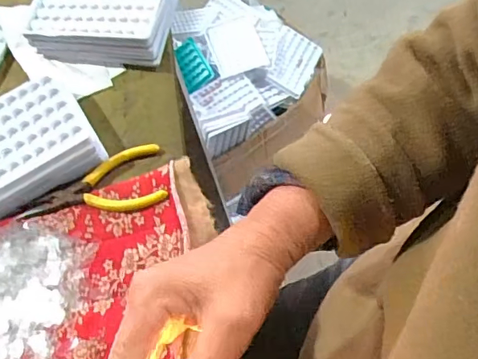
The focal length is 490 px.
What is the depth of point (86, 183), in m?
0.40
